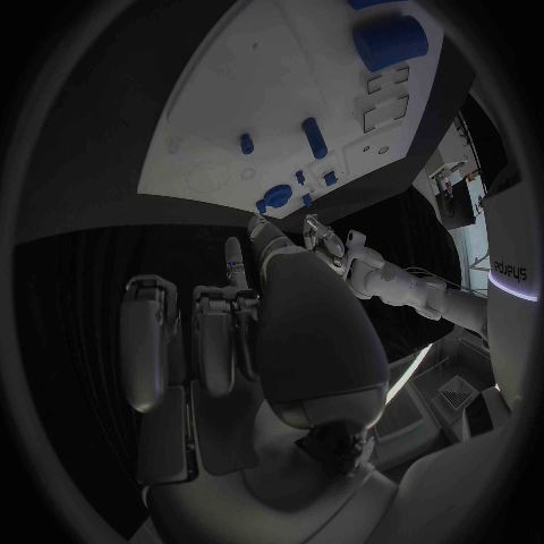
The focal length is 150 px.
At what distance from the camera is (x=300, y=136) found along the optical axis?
0.153m

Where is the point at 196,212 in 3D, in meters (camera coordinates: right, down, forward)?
(-0.143, -0.094, 0.272)

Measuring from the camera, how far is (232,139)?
0.437ft

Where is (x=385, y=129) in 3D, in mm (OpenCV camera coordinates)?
(189, -184, 159)

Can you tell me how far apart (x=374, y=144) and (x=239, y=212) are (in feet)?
1.000

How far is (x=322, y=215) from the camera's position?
605 mm

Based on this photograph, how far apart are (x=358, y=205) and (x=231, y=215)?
0.573 meters

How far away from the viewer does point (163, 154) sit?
12.4cm

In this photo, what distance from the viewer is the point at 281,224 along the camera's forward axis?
56.5 cm

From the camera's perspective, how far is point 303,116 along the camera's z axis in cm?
12.6

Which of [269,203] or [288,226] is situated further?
[288,226]

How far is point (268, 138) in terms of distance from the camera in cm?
14.7

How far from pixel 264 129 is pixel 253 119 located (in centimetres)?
1.9

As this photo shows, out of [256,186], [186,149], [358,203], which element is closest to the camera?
[186,149]

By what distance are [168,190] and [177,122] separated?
4.43 inches

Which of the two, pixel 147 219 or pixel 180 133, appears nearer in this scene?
pixel 180 133

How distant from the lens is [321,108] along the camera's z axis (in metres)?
0.120

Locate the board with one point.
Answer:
[272,79]
